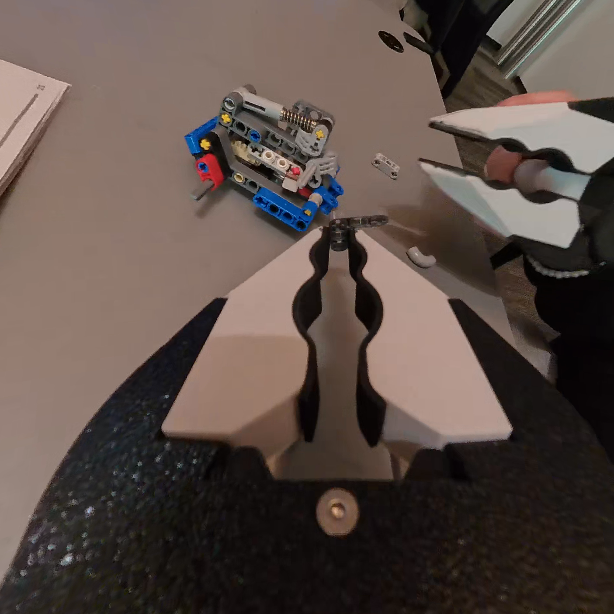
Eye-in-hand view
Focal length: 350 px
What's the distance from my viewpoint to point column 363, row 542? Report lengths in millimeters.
~50 mm

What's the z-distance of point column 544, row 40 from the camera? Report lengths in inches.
~106.4 in

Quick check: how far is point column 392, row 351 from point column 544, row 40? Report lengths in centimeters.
~412.8 cm

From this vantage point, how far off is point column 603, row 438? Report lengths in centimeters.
~21.7 cm

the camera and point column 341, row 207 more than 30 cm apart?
no

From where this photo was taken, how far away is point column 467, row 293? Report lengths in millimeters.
~243 mm

